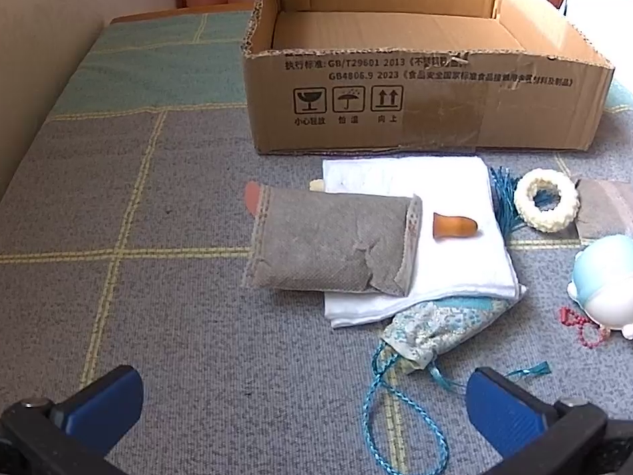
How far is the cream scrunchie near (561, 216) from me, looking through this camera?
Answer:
Roughly 26.6 centimetres.
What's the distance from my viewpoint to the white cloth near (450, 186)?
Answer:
Roughly 27.3 centimetres.
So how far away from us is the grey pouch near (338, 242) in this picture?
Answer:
Roughly 24.3 centimetres.
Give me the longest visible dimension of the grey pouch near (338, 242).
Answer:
Roughly 8.2 centimetres.
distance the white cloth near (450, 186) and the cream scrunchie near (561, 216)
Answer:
Roughly 7.1 centimetres.
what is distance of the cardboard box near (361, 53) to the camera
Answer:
Roughly 27.3 centimetres.
